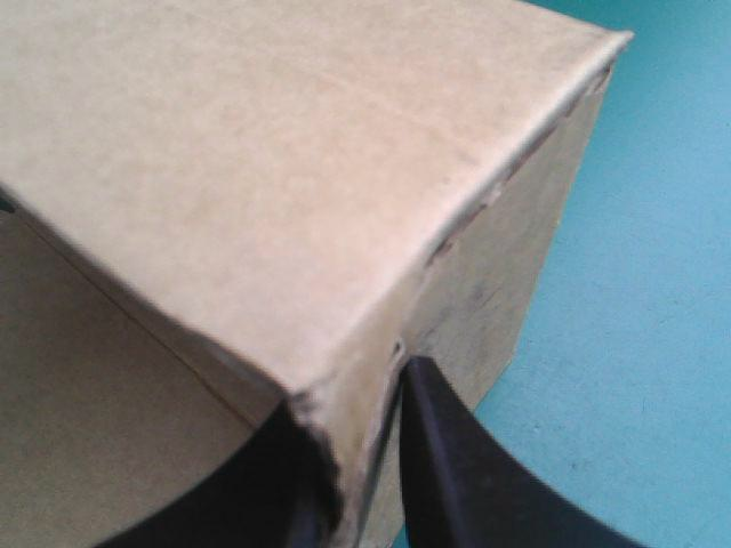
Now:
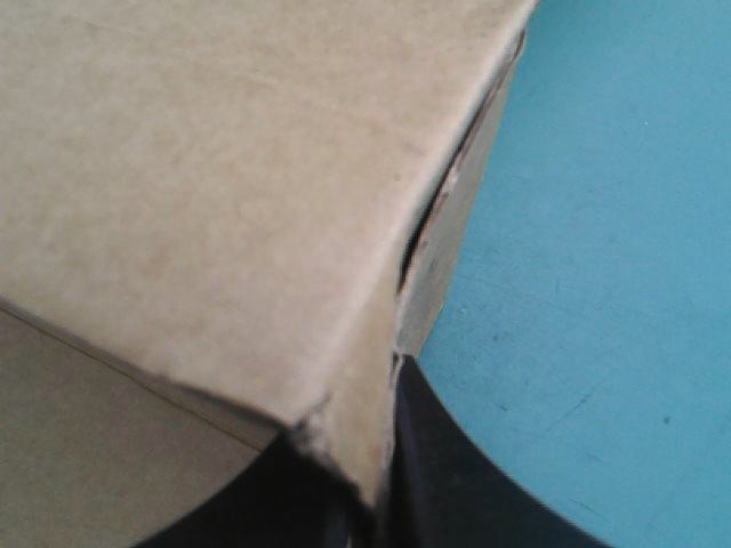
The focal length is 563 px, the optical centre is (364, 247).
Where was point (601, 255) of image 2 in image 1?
[693, 375]
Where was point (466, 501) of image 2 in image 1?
on the gripper
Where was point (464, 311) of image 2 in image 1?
[536, 431]
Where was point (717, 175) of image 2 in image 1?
out of view
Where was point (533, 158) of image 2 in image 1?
[609, 263]
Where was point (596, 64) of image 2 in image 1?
[673, 170]
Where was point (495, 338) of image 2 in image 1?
[573, 466]
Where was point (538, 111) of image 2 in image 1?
[612, 215]
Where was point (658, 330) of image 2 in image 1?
out of view
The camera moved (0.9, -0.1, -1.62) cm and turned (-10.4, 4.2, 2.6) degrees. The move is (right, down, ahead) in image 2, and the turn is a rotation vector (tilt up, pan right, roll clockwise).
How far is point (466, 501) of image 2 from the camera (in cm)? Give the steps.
In image 1: it moves with the camera, so can't triangulate
Depth ≈ 6.9 cm
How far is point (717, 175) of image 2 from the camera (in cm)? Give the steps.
In image 1: out of view, so can't triangulate
Depth ≈ 29.1 cm
